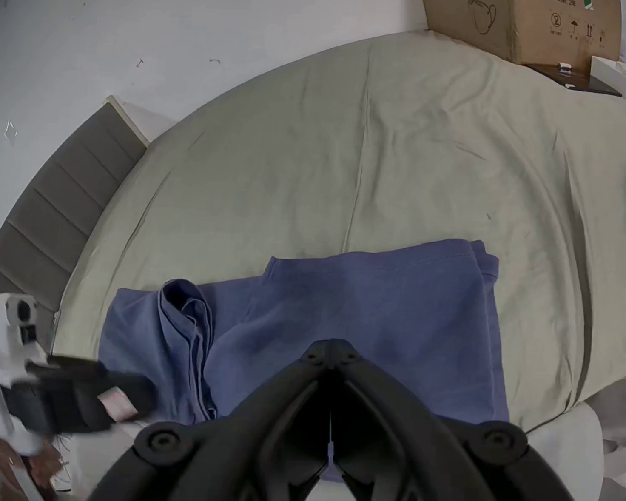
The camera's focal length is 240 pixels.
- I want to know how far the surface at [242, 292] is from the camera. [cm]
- 23.3 centimetres.
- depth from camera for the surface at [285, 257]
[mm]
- 238 millimetres.
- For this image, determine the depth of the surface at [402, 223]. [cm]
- 20.8 centimetres.
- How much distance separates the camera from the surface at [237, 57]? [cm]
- 78.9 centimetres.
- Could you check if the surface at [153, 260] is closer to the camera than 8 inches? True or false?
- False.
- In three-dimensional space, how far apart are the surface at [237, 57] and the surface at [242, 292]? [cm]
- 106.1 centimetres.
